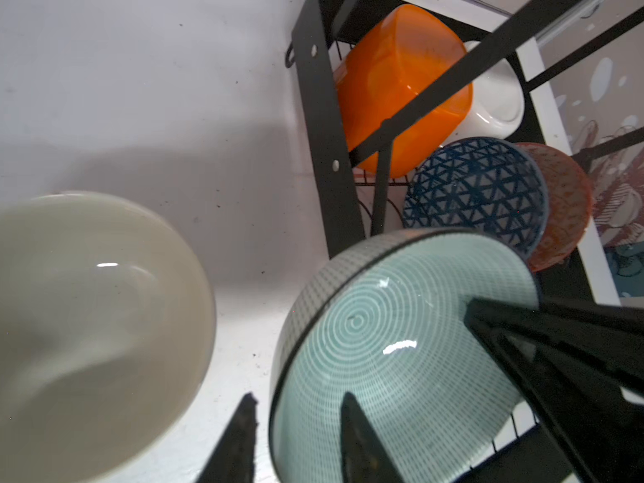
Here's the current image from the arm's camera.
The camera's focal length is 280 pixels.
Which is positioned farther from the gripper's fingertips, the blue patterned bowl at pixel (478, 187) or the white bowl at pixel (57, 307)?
blue patterned bowl
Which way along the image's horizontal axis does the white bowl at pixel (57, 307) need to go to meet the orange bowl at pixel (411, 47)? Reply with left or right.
right
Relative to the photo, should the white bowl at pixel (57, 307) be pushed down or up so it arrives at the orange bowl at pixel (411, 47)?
up
